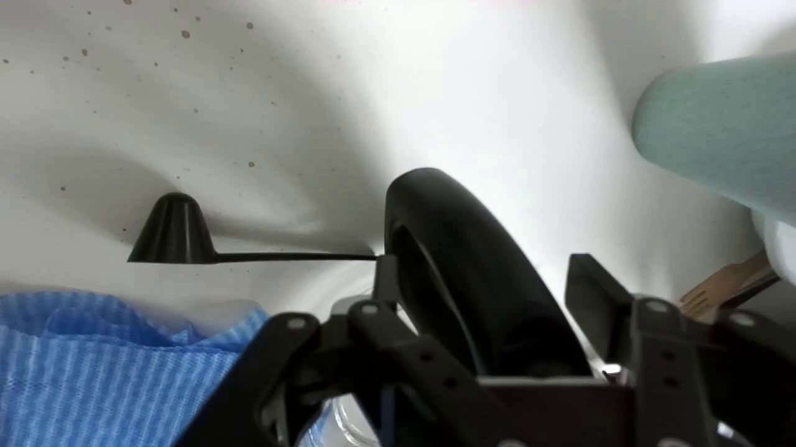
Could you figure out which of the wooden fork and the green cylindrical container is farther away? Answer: The wooden fork
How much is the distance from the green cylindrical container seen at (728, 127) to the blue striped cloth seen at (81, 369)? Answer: 30.4 centimetres
